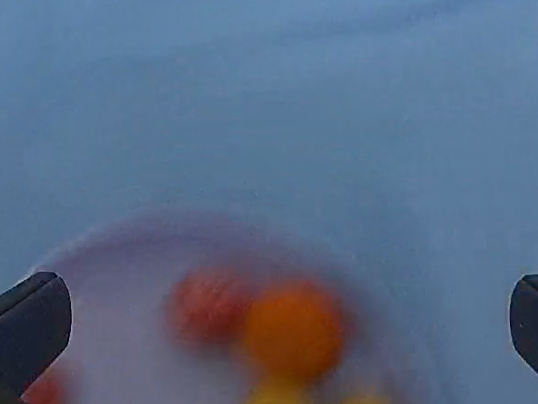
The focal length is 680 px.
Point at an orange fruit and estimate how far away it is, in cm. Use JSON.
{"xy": [292, 336], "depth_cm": 22.7}
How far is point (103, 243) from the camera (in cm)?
26.5
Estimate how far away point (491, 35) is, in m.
0.29
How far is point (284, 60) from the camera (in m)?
0.31
